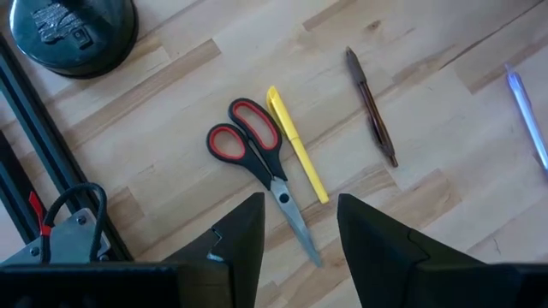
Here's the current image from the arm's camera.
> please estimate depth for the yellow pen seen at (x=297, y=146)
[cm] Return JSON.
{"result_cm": 29.5}
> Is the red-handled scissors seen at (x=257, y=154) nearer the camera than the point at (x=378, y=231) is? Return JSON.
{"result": false}
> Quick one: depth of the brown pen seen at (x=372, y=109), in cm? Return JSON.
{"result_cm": 30.1}
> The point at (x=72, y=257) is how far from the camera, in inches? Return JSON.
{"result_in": 10.4}
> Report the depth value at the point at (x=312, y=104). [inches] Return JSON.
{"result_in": 12.1}
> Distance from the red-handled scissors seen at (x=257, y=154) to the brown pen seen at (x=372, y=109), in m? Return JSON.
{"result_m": 0.134}
